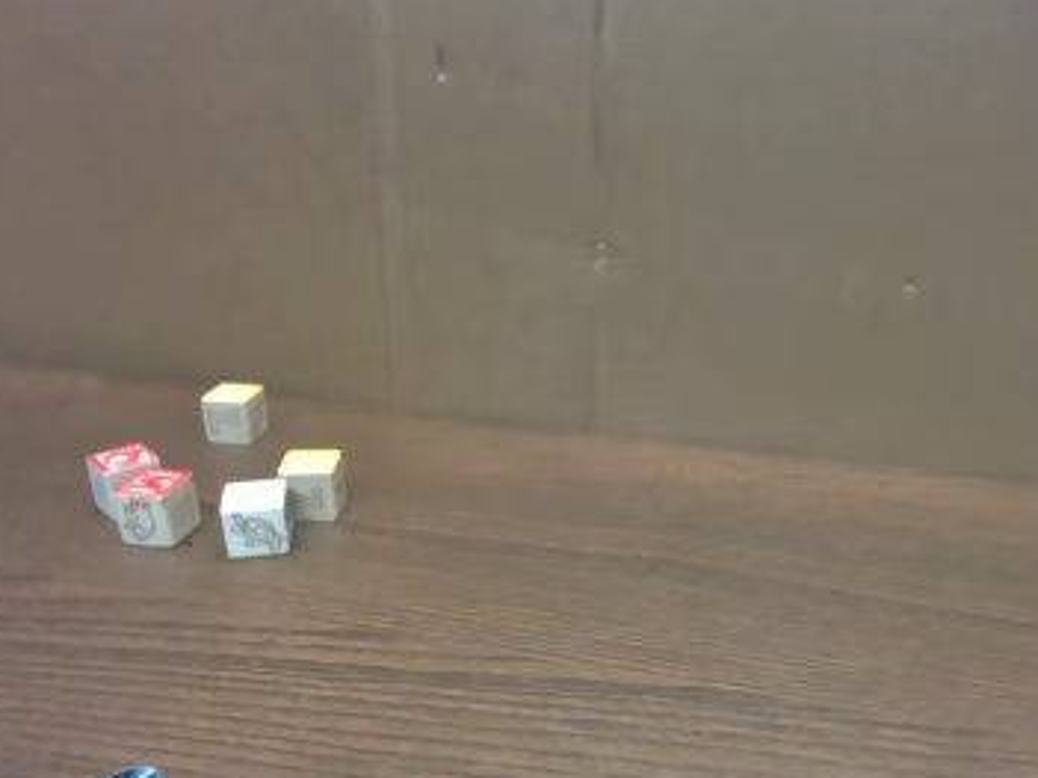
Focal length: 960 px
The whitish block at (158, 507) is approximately 4.0 cm in width.
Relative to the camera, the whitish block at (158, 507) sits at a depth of 48.8 cm.
